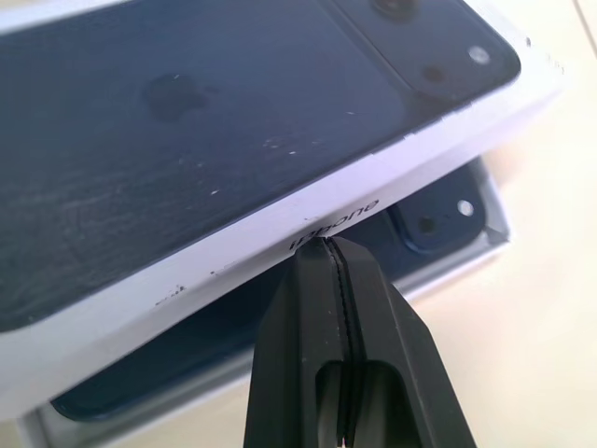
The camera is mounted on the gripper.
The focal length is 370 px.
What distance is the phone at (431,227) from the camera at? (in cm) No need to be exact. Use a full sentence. Along the camera's viewing axis, the phone at (431,227) is 14 cm out.
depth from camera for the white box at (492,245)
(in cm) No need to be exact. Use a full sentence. The image puts the white box at (492,245) at a depth of 15 cm.
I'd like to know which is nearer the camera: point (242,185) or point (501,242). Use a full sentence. In the comparison between point (242,185) and point (501,242), the closer to the camera is point (242,185).
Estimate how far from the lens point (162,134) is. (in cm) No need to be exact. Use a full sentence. Measured from the camera, point (162,134) is 9 cm away.
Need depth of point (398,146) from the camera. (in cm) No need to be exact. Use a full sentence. The distance between the lens and point (398,146) is 9 cm.
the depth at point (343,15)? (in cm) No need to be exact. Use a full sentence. From the viewpoint of this photo, point (343,15) is 11 cm away.
